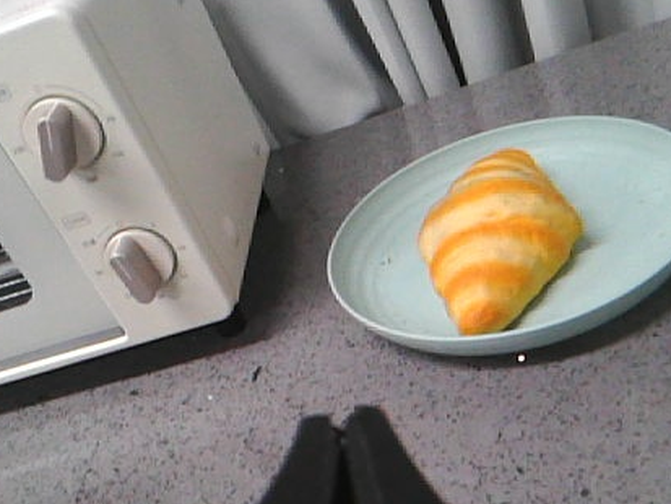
Please report the distance between the lens and the bread seen at [501, 241]. (Unit: cm) Reply in plain English.
Somewhere near 37.9 cm.

depth of the point at [280, 247]
(Unit: cm) Reply in plain English.
The depth is 53.4 cm.

What distance separates the point at [428, 39] from the camera (cm)? Reply in plain English.
Depth: 62.2 cm.

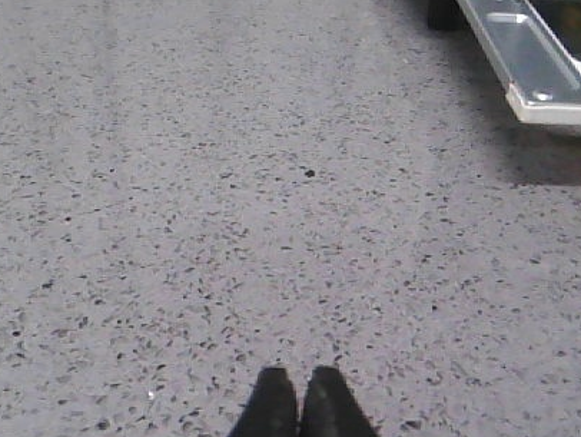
Please report the distance between the lens and the point at [389, 39]. (Unit: cm) Reply in plain English.
Somewhere near 38.3 cm.

depth of the point at [113, 139]
(Unit: cm) Reply in plain English.
The depth is 27.7 cm.

What distance separates the point at [50, 128] from the camera (cm)? Reply in plain English.
Depth: 28.2 cm.

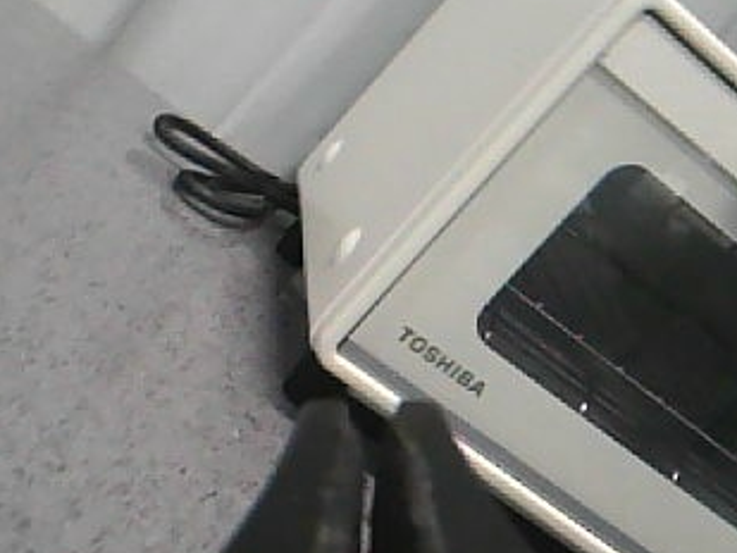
Please report the distance between the lens and the point at [129, 537]. (Unit: cm) Reply in plain English.
Somewhere near 33.0 cm.

depth of the point at [270, 225]
(Unit: cm) Reply in plain English.
The depth is 63.6 cm.

What distance separates the point at [659, 547] from the camera (cm)? Reply in plain English.
Depth: 48.2 cm.

